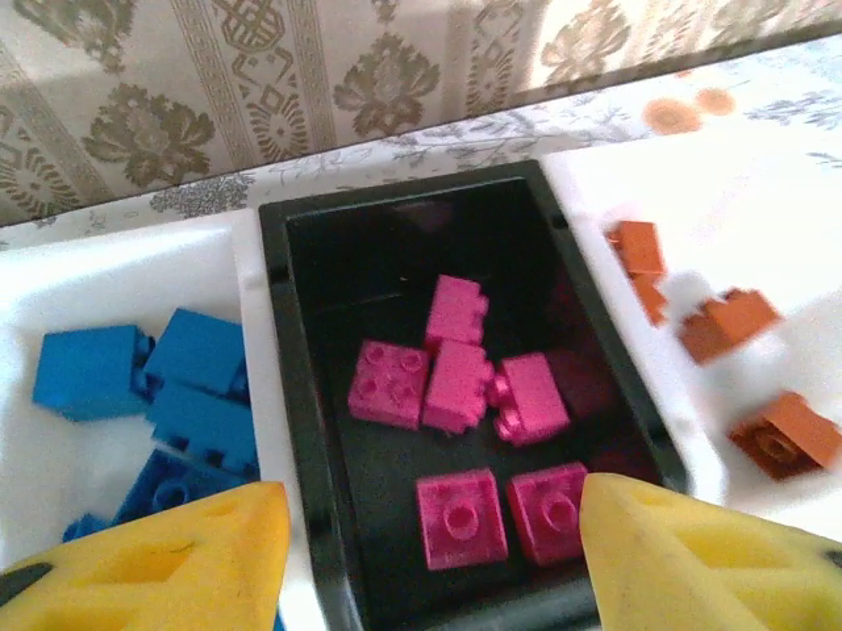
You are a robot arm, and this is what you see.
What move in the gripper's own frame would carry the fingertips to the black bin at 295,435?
4.3 cm left, 3.3 cm down, 6.0 cm forward
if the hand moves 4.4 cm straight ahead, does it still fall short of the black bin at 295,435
Yes
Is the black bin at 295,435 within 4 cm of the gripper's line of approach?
No
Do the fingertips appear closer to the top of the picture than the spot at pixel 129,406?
No
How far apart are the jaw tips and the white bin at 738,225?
24.6 cm
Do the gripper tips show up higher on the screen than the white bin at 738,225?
No
